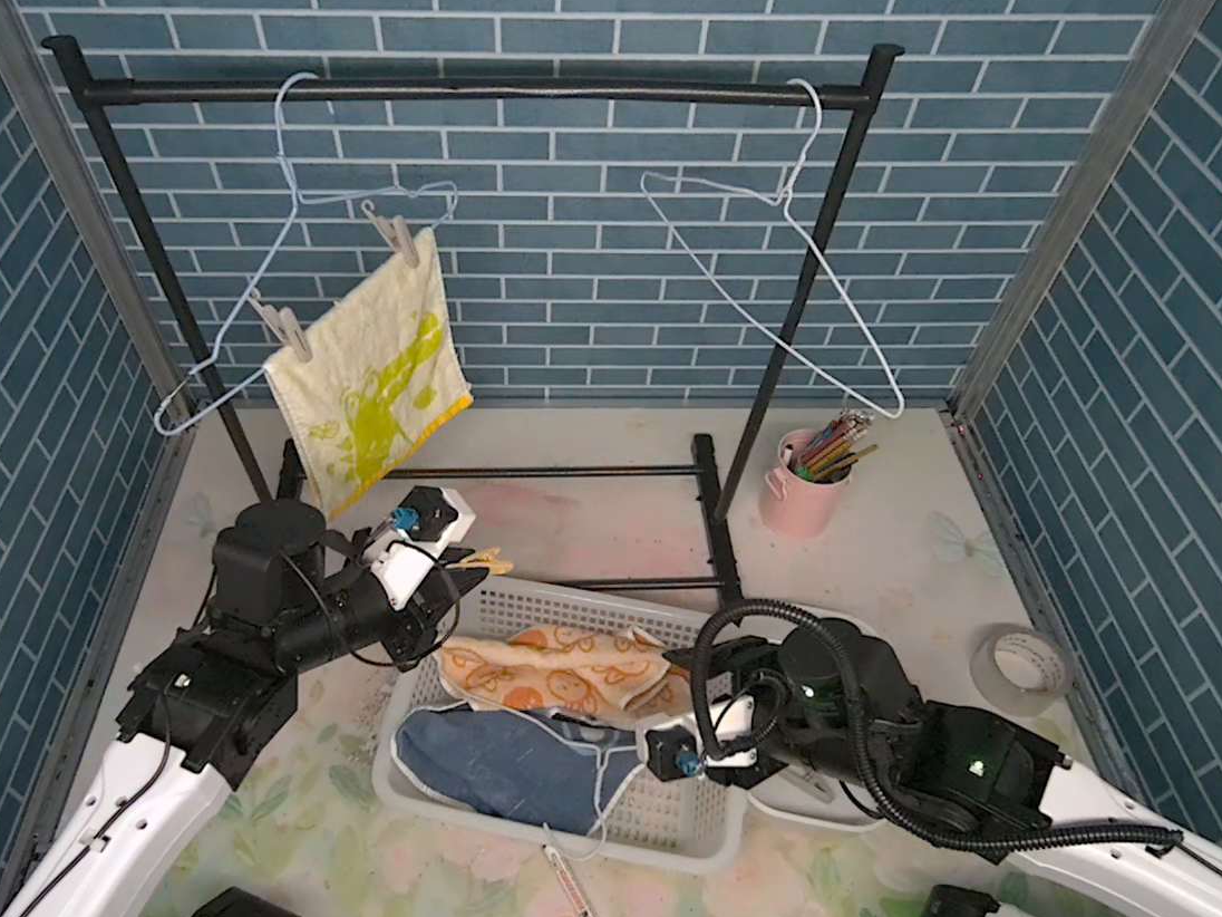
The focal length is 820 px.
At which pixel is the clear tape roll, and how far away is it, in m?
(1026, 672), 0.965 m
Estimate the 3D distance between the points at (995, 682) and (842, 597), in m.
0.189
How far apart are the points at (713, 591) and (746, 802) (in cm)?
29.9
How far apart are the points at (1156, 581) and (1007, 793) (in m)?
0.555
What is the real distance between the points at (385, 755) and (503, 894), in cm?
18.3
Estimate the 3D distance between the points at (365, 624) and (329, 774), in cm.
37.1
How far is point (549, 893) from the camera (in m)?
0.808
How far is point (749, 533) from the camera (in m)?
1.107
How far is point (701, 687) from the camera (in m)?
0.526
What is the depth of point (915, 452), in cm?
119.6
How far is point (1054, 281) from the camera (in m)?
1.071
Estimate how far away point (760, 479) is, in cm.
105.6
